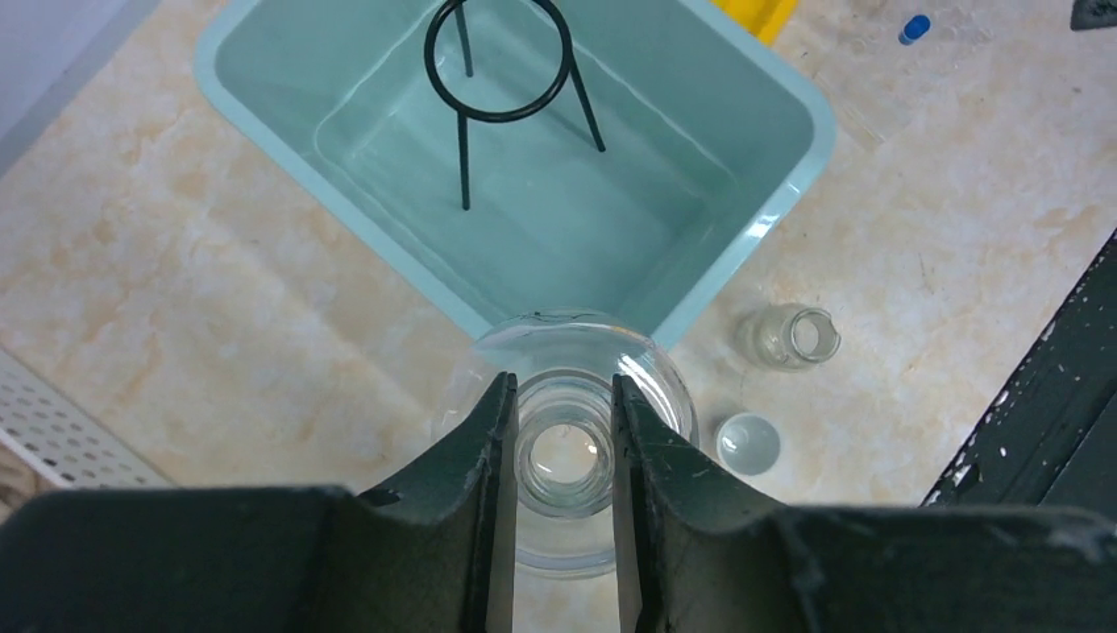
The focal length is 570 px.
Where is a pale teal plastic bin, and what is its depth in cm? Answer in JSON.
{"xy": [771, 198], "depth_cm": 28.7}
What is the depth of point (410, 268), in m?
0.283
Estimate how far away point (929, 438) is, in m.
0.421
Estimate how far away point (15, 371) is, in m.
0.406
